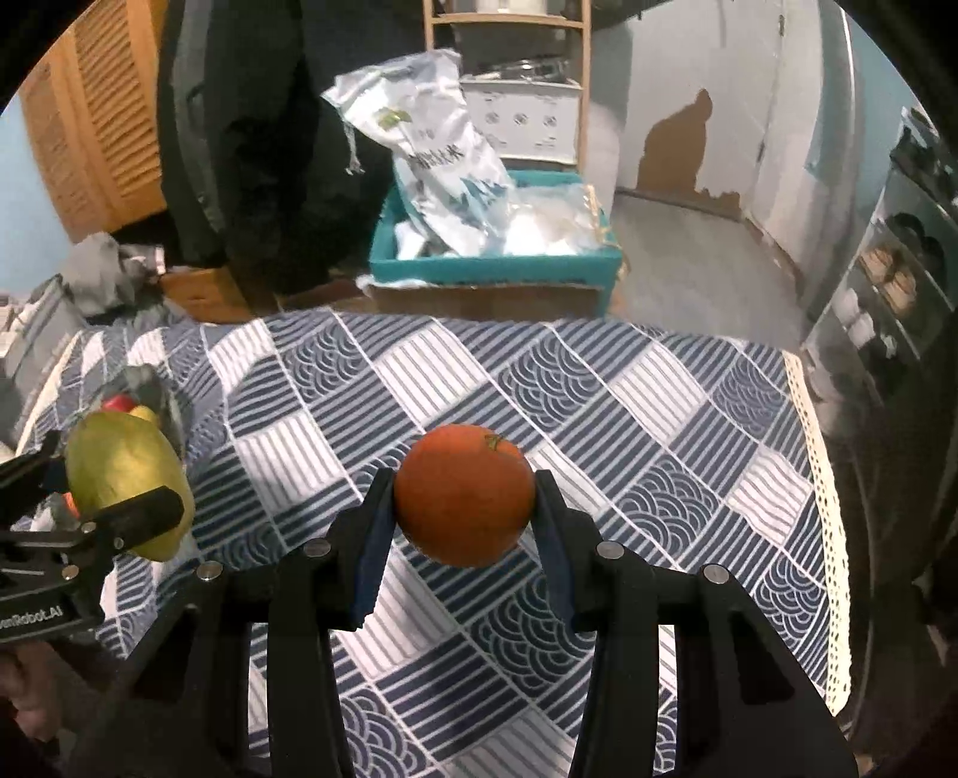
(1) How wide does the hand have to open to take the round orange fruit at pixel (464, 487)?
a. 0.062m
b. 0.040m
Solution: b.
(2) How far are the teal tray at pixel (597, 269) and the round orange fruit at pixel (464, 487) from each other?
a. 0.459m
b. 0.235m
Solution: a.
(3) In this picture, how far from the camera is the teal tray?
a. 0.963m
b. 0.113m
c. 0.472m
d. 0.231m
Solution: c.
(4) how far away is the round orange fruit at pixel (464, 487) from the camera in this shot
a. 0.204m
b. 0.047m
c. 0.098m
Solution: c.
